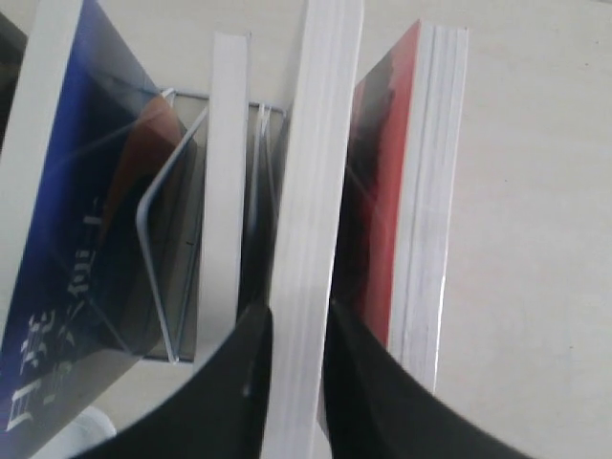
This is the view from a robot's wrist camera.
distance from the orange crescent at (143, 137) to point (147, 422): 167mm.
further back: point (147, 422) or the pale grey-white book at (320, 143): The pale grey-white book at (320, 143).
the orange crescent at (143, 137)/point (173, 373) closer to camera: The orange crescent at (143, 137).
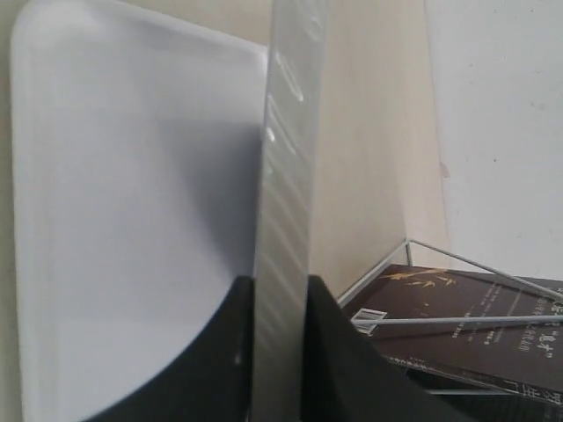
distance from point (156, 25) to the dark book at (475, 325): 301mm.
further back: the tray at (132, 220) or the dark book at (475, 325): The dark book.
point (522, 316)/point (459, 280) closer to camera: Point (522, 316).
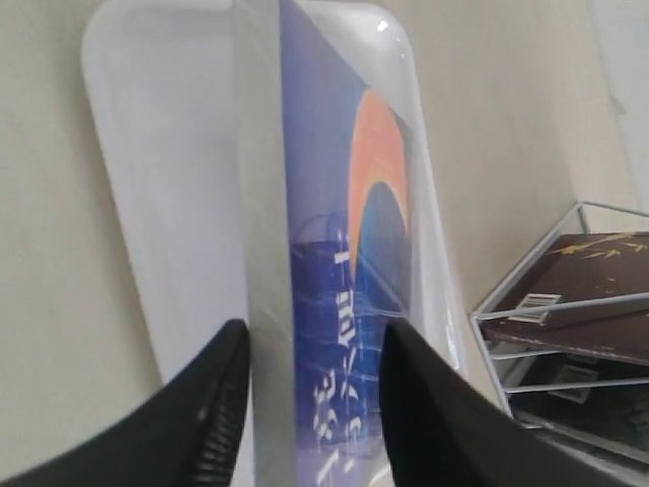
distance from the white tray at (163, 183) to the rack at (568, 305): 268mm.
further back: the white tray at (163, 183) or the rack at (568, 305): The rack.
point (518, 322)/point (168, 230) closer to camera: Point (168, 230).
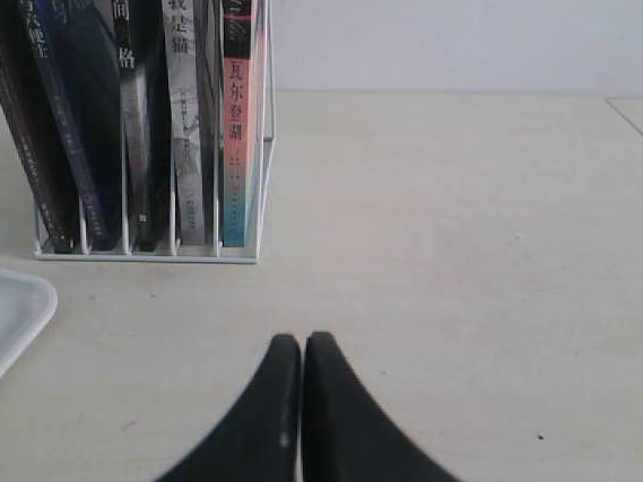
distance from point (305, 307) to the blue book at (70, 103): 200mm.
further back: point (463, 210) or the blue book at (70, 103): Point (463, 210).
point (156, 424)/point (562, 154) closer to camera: Point (156, 424).
